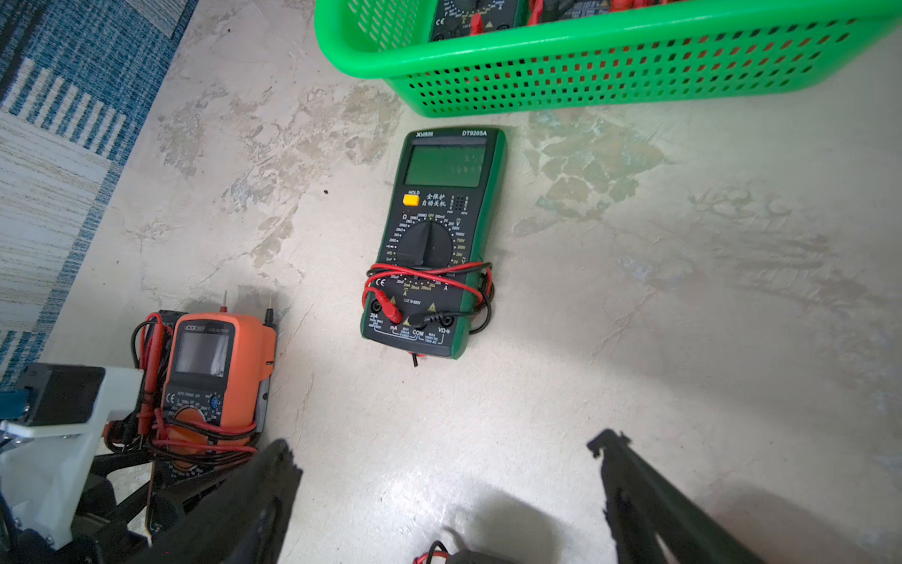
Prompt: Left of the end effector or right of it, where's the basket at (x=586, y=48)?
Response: right

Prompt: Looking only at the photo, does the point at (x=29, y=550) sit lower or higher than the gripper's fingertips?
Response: lower

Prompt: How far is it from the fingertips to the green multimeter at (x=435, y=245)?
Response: 15.9 centimetres

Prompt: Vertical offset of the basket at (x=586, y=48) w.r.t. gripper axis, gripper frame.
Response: 11.6 centimetres up

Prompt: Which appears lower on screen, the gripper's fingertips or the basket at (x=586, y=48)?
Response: the gripper's fingertips

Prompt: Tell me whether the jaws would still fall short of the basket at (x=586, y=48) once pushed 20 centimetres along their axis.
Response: no

